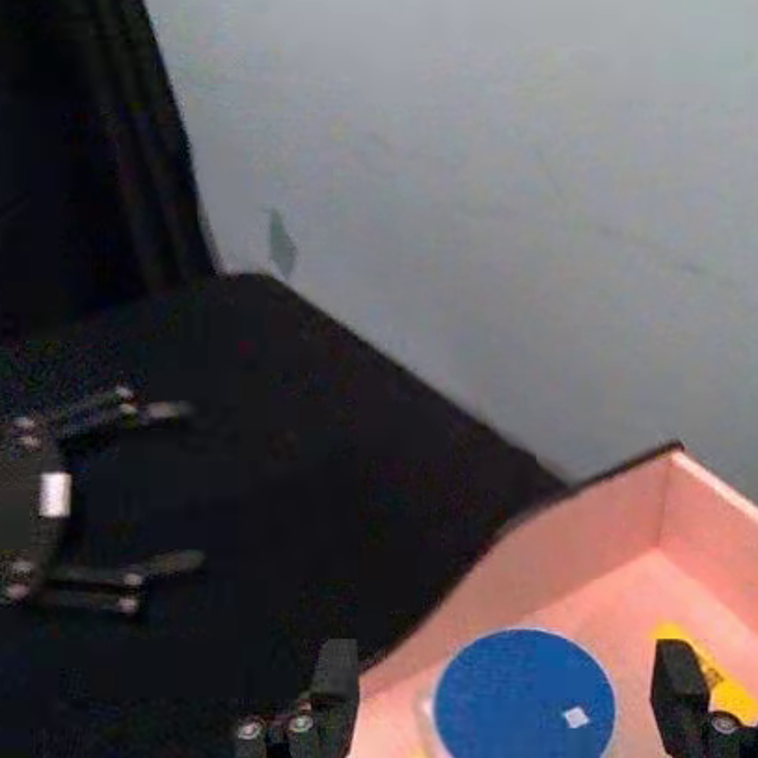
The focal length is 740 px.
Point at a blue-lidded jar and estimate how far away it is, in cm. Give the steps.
Pixel: (524, 710)
Edges: (433, 710), (615, 710)
Size in pixels = 615 - 433 = 182 px
True size ~ 5.1 cm
Distance from the camera = focal length * true size / size in pixels = 740 * 5.1 / 182 = 20.7 cm
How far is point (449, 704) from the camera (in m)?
0.209
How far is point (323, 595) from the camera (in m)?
0.429
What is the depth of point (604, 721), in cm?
20.0
